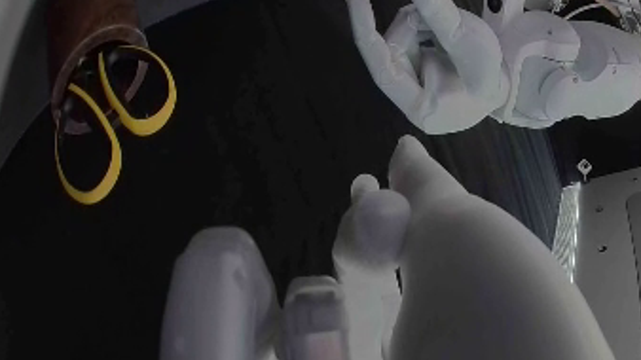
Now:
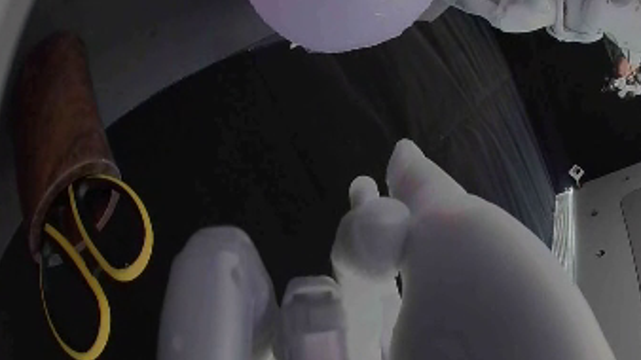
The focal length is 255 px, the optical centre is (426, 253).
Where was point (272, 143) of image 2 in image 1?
[285, 95]
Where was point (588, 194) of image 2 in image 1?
[595, 190]
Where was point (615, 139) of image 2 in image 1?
[625, 139]
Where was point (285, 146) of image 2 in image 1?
[298, 100]
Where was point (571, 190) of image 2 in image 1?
[578, 184]
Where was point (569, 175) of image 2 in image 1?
[577, 169]
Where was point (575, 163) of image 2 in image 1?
[583, 157]
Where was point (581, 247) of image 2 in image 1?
[583, 242]
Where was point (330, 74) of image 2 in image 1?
[346, 38]
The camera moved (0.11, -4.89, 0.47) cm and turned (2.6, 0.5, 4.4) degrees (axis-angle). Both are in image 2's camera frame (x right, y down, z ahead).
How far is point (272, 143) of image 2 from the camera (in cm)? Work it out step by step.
Match in image 1: (285, 95)
Lens distortion: too large to triangulate
Depth by eye ≈ 58.3 cm
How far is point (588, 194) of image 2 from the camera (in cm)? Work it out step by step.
Match in image 1: (595, 190)
Lens distortion: too large to triangulate
Depth by eye ≈ 236.6 cm
